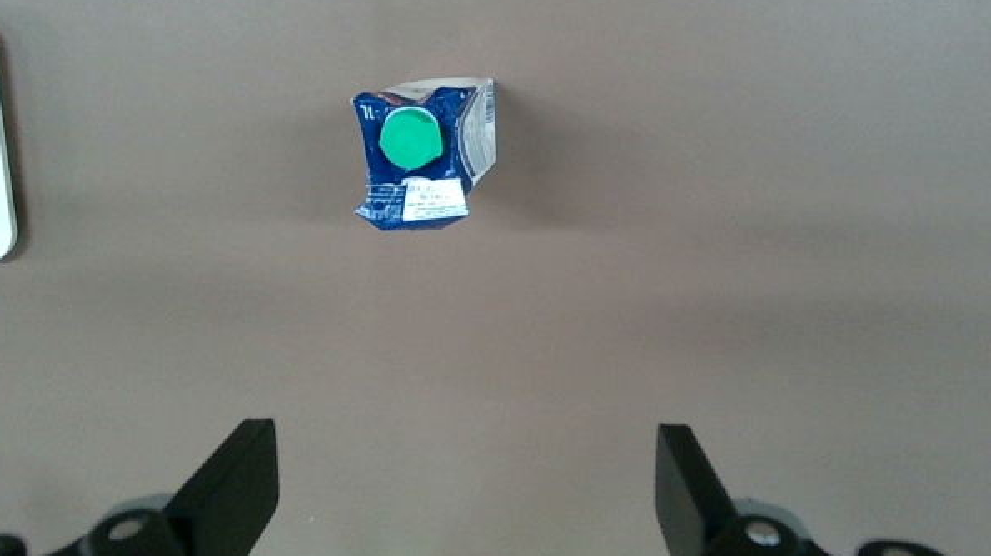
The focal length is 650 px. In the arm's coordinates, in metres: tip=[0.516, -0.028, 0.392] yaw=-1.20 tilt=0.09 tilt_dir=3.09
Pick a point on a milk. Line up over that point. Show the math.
Milk: at (427, 153)
Going straight down, the gripper lands at: (515, 183)
Error right in the picture ≈ -0.041 m
Error up in the picture ≈ 0.050 m
Picture right, in the arm's axes = (cos(yaw), sin(yaw)) = (cos(-1.20), sin(-1.20)) = (0.362, -0.932)
Picture up, in the arm's axes = (-sin(yaw), cos(yaw)) = (0.932, 0.362)
Move = error right × picture right + error up × picture up = -0.041 × (0.362, -0.932) + 0.050 × (0.932, 0.362) = (0.032, 0.056) m
New position = tip + move = (0.516, -0.028) + (0.032, 0.056) = (0.548, 0.028) m
Distance to move = √(0.032² + 0.056²) = 0.064 m
Lined up to begin with (within 0.02 m)? 0.064 ≥ 0.02, so no
